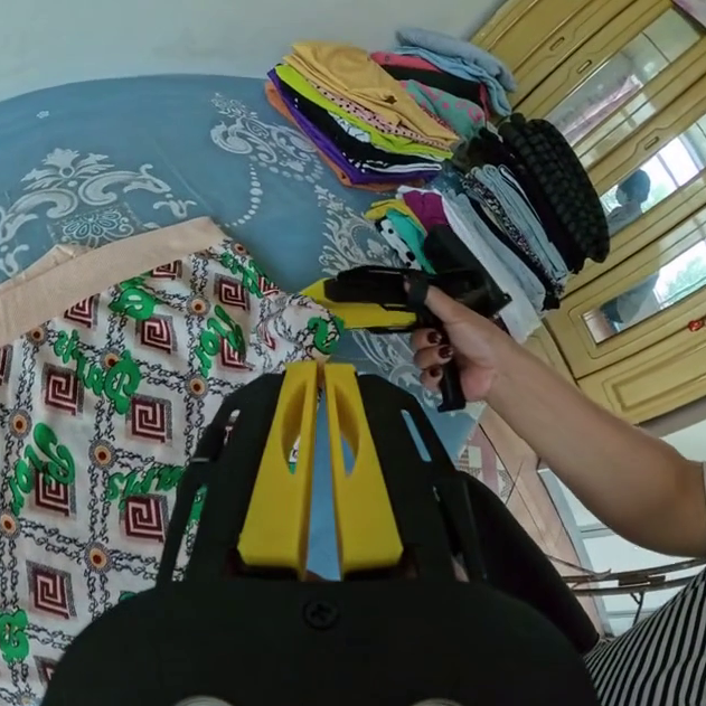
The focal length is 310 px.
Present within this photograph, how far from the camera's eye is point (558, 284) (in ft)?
3.01

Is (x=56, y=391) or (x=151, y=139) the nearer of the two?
(x=56, y=391)

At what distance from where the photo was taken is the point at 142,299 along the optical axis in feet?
1.05

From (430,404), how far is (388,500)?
48.6 centimetres

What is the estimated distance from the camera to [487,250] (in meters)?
0.82

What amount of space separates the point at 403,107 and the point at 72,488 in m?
0.89

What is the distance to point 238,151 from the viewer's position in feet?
1.79

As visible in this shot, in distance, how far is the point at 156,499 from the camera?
250 millimetres

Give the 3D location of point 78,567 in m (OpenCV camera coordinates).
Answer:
(-0.253, 0.199, 0.176)

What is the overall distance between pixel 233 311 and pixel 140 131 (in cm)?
46.8

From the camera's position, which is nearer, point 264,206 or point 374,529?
point 374,529

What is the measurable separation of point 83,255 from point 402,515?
17.64 inches

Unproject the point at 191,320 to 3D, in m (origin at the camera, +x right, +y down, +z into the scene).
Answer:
(-0.191, -0.041, 0.344)

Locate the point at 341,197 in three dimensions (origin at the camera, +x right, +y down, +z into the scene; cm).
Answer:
(-1.9, -34.3, 65.1)

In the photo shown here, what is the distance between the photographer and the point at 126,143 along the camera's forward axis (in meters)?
0.41

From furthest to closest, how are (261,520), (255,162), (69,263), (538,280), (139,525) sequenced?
1. (538,280)
2. (255,162)
3. (69,263)
4. (139,525)
5. (261,520)

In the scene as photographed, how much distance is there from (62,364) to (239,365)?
0.681ft

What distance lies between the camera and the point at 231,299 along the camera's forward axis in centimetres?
38.9

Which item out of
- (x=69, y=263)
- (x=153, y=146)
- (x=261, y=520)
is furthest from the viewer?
(x=153, y=146)

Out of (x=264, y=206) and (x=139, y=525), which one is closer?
(x=139, y=525)

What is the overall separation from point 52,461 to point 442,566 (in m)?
0.35

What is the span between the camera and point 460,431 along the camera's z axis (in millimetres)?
589

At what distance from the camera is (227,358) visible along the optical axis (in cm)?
35.3
